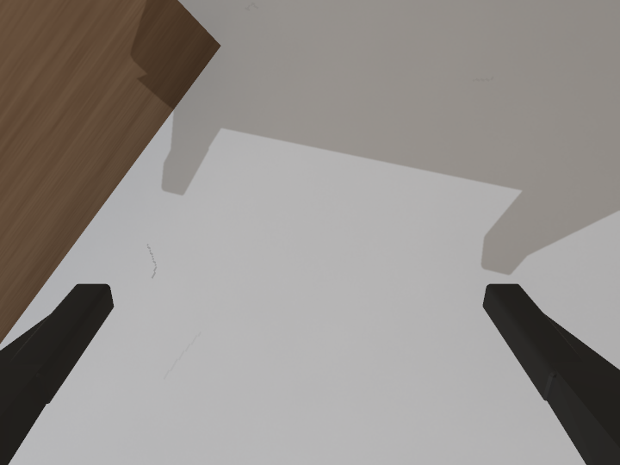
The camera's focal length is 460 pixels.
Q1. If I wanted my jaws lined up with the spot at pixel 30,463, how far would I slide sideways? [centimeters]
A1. It's 10.0 centimeters to the left.

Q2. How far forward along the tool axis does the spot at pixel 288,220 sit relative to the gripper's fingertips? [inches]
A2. Close to 1.3 inches.

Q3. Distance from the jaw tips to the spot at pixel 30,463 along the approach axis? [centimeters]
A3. About 1.6 centimeters, forward only.

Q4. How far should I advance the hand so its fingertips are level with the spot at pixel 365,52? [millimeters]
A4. Around 52 millimeters to go.

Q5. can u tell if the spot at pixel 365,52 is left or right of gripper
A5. Right, judging by the image.

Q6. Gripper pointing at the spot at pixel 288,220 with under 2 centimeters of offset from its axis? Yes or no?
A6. yes

